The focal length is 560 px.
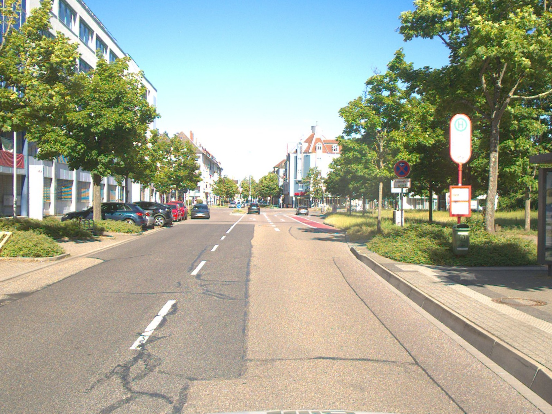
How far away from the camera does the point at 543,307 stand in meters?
7.60

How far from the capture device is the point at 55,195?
44820 millimetres

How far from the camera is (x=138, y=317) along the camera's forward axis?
7.39m

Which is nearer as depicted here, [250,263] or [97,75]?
[250,263]

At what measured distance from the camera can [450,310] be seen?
7747 mm

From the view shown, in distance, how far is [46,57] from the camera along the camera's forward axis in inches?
612

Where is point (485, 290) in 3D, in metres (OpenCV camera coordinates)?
(3.51, 1.33, 9.29)

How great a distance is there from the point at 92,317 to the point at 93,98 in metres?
19.8

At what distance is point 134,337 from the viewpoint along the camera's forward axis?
20.8 ft

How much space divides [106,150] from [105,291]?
1792 cm

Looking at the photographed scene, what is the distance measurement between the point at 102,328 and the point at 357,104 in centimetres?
2043

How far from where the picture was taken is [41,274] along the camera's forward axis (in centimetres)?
1186

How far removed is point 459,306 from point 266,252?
33.4 ft

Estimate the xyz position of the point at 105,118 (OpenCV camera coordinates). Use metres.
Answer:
(-7.42, -3.67, 24.31)

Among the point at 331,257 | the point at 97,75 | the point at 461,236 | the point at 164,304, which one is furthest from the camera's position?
the point at 97,75

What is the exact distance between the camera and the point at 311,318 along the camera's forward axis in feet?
24.1

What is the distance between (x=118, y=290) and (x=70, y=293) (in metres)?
0.77

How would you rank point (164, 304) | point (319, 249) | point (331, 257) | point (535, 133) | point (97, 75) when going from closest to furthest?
point (164, 304) < point (331, 257) < point (319, 249) < point (535, 133) < point (97, 75)

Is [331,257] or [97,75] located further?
[97,75]

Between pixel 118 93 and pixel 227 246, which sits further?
pixel 118 93

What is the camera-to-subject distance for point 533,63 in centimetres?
1341

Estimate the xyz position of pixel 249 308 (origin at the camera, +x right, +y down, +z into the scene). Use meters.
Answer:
(-0.38, 1.40, 8.09)

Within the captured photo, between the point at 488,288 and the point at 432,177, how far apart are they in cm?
2688
